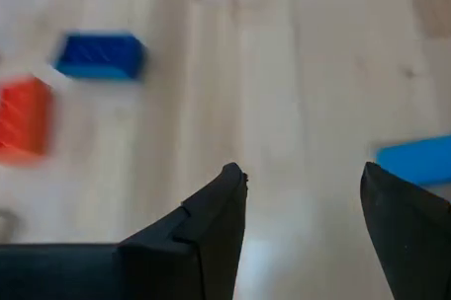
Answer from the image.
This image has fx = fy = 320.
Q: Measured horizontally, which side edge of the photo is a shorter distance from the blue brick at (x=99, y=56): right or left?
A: left
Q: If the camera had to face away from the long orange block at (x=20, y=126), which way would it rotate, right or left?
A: right
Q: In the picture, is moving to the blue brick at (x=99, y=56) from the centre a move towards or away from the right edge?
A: away from
